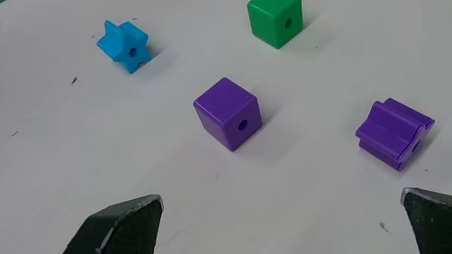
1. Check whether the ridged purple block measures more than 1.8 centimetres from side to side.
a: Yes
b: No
a
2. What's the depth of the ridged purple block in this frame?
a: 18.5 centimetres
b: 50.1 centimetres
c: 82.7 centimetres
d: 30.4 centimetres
a
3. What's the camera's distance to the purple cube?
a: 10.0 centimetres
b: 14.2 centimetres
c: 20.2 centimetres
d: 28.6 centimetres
c
